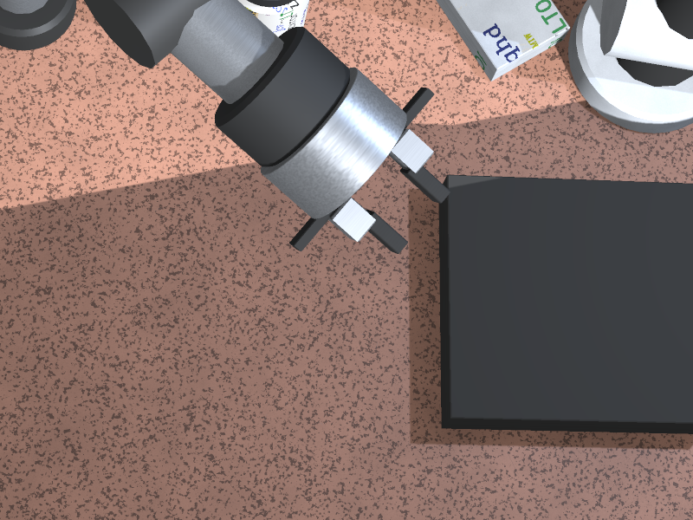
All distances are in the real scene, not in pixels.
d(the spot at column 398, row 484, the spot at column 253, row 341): 15 centimeters
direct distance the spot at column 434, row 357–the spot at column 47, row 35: 37 centimeters
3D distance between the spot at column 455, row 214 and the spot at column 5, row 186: 33 centimeters
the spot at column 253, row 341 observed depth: 139 centimeters
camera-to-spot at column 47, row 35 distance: 141 centimeters
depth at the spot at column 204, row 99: 143 centimeters
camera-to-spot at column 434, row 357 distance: 140 centimeters
